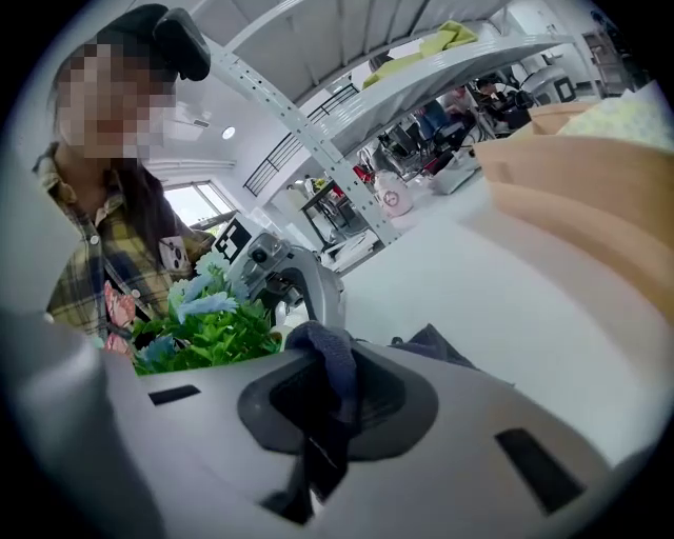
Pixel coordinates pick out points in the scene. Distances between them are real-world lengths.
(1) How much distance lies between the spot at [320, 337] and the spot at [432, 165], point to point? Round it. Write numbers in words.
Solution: Sixty-eight centimetres.
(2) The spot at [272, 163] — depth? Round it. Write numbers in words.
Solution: Five hundred thirty-three centimetres.
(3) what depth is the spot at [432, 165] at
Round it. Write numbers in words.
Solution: Fifty centimetres.
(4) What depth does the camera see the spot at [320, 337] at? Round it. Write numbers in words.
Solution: Nine centimetres.
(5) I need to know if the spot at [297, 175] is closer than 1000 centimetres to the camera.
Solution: Yes.
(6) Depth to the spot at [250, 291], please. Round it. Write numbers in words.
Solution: Eighteen centimetres.
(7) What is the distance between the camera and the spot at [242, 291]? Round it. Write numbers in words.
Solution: Eighteen centimetres.
